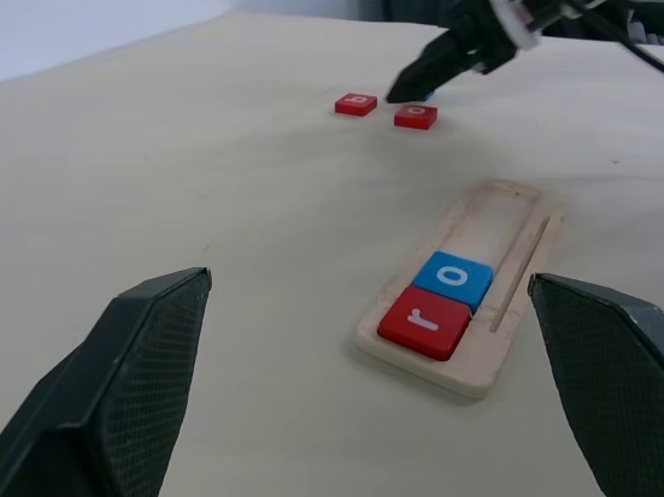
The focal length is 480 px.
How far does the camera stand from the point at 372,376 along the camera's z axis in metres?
0.184

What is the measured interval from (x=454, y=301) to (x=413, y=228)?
72 millimetres

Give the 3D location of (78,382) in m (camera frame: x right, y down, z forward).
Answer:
(-0.032, 0.017, 0.060)

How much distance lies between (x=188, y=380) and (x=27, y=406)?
0.030 m

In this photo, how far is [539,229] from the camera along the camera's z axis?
0.250m

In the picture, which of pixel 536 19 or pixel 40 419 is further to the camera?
pixel 536 19

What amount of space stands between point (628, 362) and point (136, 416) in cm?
7.1

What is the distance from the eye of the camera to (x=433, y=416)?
0.555 feet

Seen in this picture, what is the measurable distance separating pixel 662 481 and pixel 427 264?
6.20 inches

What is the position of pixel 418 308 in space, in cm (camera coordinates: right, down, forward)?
(3.5, 2.5, 19.4)

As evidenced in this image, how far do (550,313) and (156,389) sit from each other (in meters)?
0.075

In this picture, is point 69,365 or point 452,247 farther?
point 452,247

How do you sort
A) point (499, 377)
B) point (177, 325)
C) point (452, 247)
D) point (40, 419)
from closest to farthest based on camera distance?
point (40, 419)
point (177, 325)
point (499, 377)
point (452, 247)

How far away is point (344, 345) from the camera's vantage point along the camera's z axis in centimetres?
19.6

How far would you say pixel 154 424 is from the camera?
0.071 m

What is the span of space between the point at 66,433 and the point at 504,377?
0.538 ft

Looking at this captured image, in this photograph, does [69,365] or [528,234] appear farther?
[528,234]

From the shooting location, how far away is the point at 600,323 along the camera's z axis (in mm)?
75

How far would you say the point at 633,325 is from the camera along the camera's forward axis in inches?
2.71

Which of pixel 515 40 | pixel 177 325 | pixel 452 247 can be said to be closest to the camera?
pixel 177 325

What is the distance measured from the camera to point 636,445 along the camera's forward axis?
0.219 feet

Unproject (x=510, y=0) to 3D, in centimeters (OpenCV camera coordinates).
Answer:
(11.4, -15.9, 30.2)

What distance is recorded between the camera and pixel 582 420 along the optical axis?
80 millimetres
